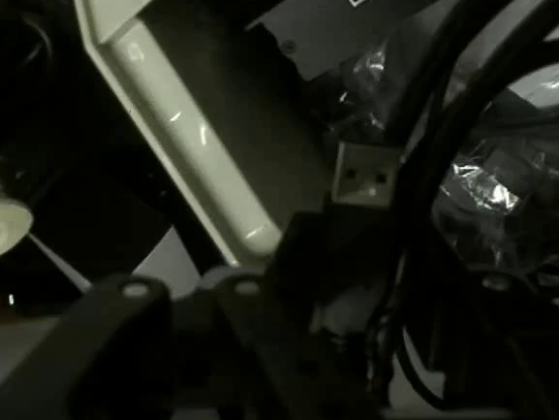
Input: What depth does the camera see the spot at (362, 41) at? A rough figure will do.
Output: 25 centimetres
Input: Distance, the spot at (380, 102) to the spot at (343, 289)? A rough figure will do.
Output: 19 centimetres
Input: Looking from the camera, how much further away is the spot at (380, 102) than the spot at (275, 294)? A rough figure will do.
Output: 20 centimetres
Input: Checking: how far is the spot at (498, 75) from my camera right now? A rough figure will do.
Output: 16 centimetres
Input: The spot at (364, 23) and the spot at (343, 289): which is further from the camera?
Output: The spot at (364, 23)
